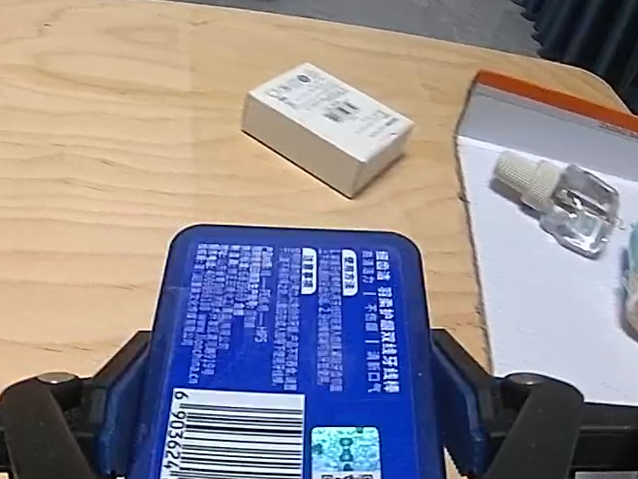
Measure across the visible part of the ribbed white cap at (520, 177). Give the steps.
Physical size ~ 3.6 cm
Edges: (495, 169), (554, 189)
Size in the image = sqrt((554 - 495)**2 + (189 - 169)**2) = 62 px
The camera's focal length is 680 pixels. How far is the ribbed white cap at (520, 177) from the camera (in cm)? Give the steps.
Distance from the camera = focal length * physical size / size in the image = 680 * 3.6 / 62 = 39.5 cm
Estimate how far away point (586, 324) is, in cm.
32.1
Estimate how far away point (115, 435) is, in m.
0.108
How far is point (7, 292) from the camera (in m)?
0.266
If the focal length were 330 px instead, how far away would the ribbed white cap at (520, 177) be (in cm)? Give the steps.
Distance from the camera = focal length * physical size / size in the image = 330 * 3.6 / 62 = 19.2 cm
